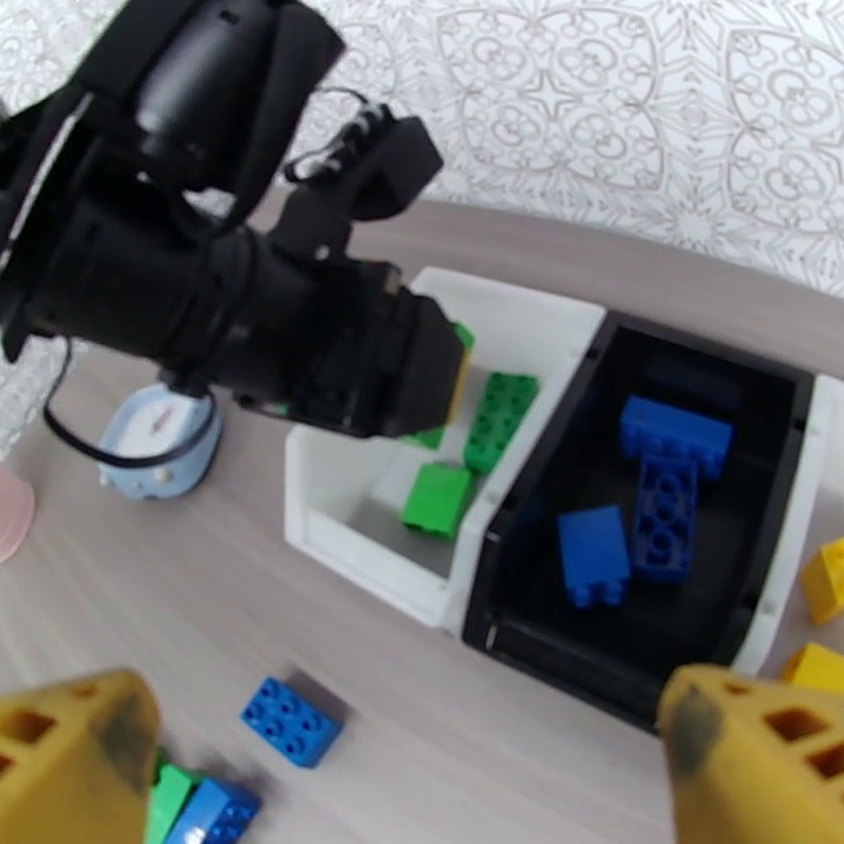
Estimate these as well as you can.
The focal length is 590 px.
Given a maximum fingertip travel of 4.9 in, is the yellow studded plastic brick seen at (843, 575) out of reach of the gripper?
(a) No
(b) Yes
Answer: (b)
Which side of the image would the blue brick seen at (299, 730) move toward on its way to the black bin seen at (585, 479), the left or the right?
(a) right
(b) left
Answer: (a)
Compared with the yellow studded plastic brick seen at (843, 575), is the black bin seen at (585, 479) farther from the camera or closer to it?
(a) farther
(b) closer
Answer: (a)
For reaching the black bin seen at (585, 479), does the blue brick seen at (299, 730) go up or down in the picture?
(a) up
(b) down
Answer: (a)
